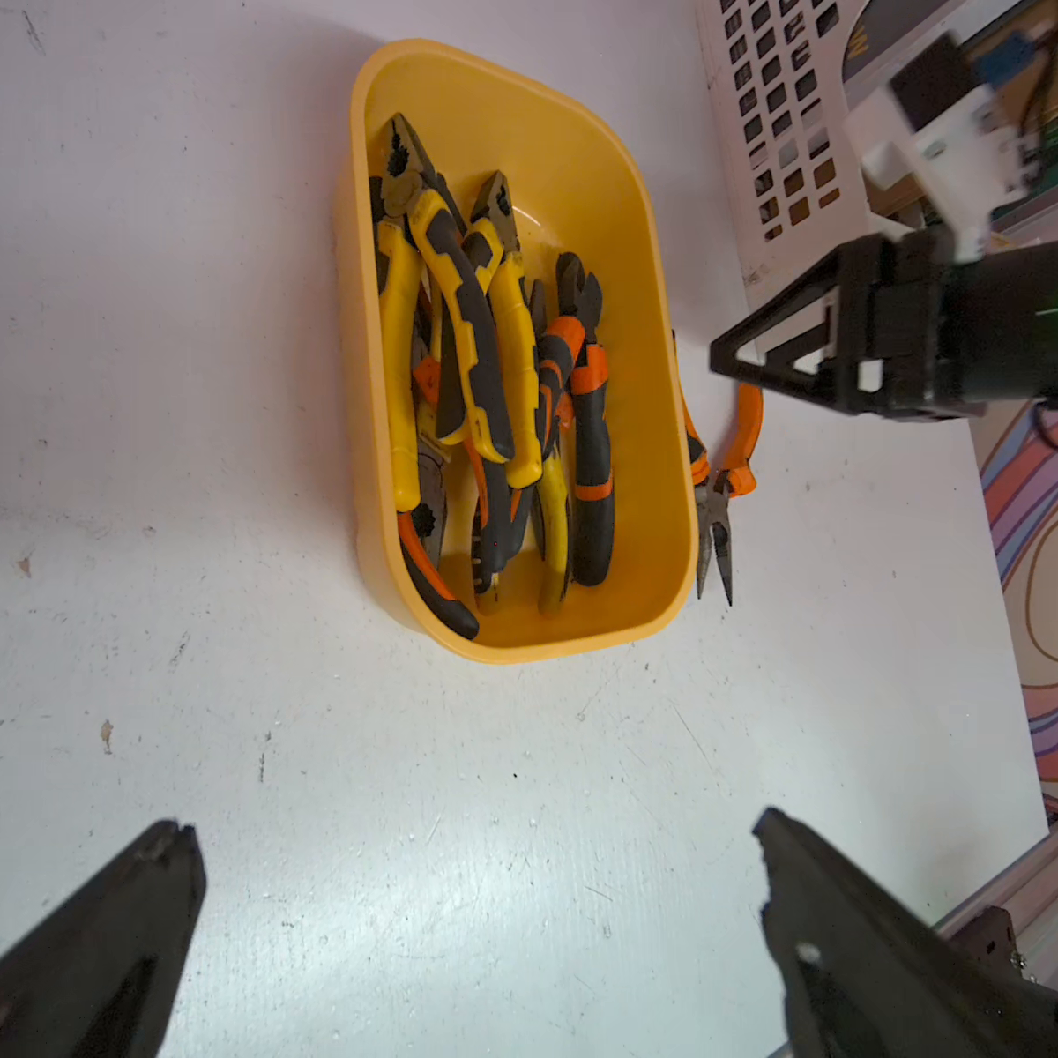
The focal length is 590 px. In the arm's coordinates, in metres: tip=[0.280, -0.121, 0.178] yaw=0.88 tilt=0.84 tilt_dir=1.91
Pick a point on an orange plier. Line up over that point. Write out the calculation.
Orange plier: pixel (736, 482)
Spot straight below the gripper: (263, 740)
Gap right in the image: about 0.279 m
Gap up in the image: about 0.135 m
Image right, in the arm's axes = (cos(yaw), sin(yaw)) = (cos(0.88), sin(0.88)) = (0.637, 0.771)
Image up, in the arm's axes = (-sin(yaw), cos(yaw)) = (-0.771, 0.637)
Move = gap right * image right + gap up * image up = 0.279 * (0.637, 0.771) + 0.135 * (-0.771, 0.637) = (0.074, 0.301) m
New position = tip + move = (0.280, -0.121) + (0.074, 0.301) = (0.354, 0.180) m
Distance to move = sqrt(0.074^2 + 0.301^2) = 0.310 m
Lined up before the move (within 0.02 m)? 0.310 >= 0.02, so no
